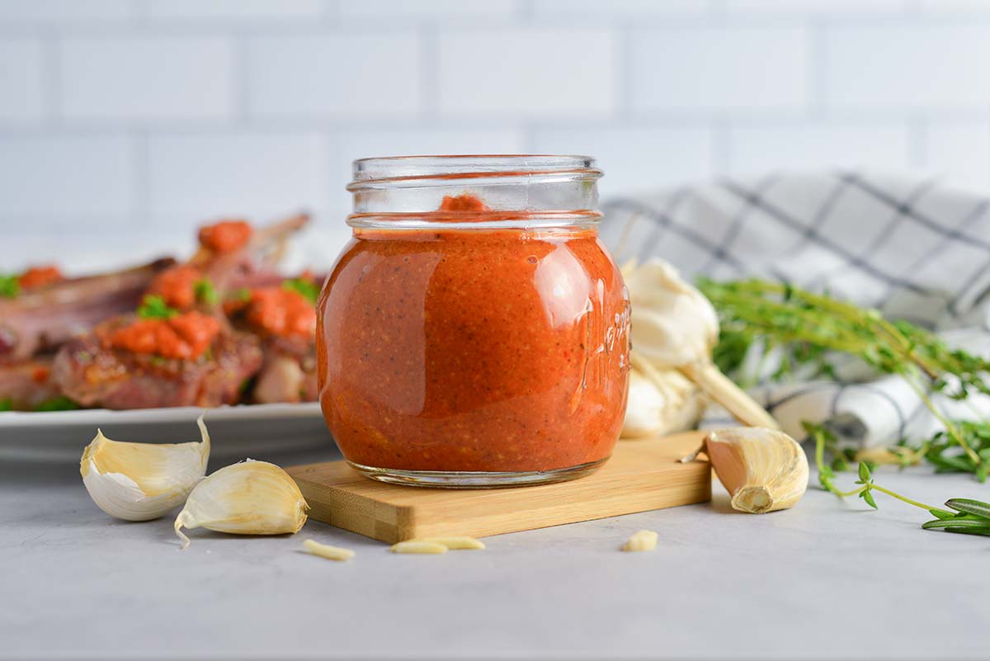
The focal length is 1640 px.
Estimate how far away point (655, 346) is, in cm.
54.8
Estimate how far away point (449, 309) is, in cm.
44.5
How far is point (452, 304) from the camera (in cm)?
44.5
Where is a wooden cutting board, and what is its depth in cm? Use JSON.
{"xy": [513, 506], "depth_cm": 45.3}
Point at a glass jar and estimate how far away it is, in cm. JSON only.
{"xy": [474, 324], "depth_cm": 44.5}
